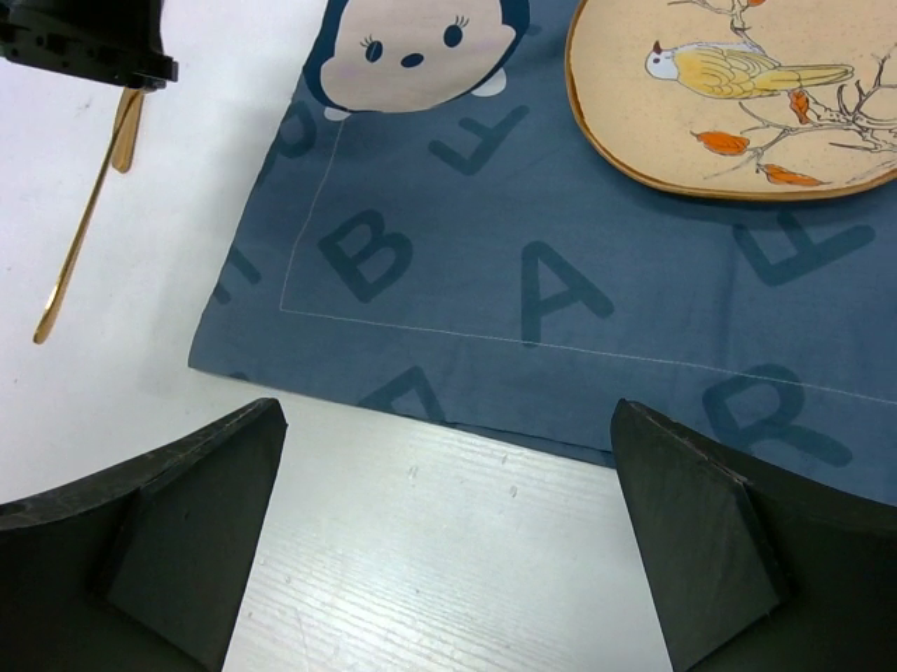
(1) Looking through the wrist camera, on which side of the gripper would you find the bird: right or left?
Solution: Right.
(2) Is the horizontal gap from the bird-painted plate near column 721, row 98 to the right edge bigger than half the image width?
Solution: No.
